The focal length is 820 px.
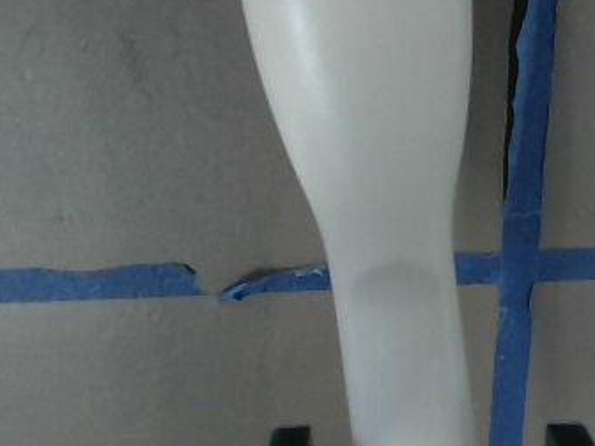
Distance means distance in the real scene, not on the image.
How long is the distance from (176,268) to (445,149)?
9.6 cm

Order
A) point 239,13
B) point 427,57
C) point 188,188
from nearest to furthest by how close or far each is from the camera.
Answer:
point 427,57
point 239,13
point 188,188

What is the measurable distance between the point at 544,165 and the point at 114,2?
0.107m

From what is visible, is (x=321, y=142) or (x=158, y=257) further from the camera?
(x=158, y=257)

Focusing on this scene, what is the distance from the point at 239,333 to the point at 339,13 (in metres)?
0.114

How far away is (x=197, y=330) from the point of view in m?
0.221

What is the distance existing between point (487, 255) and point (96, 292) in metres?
0.101

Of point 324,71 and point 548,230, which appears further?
point 548,230

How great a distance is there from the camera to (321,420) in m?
0.235

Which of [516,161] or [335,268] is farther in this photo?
[516,161]

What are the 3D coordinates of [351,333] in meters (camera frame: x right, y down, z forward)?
(0.010, 0.020, 0.152)

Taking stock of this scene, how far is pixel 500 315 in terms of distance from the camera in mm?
217

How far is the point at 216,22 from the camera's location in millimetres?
183

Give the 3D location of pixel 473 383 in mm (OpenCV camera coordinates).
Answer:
(49, 45, 228)

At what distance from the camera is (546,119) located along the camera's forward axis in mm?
191

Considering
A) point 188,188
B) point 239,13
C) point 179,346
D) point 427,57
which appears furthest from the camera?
point 179,346

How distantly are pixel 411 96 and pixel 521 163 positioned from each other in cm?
7.1

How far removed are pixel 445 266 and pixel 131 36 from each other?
8.9 cm

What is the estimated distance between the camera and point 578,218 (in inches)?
7.99

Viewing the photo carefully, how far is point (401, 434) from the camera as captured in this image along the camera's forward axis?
0.147 meters

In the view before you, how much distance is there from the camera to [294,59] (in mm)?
134

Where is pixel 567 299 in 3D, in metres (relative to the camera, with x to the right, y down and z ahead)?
(0.071, 0.020, 0.214)

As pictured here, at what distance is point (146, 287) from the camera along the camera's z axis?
0.707ft
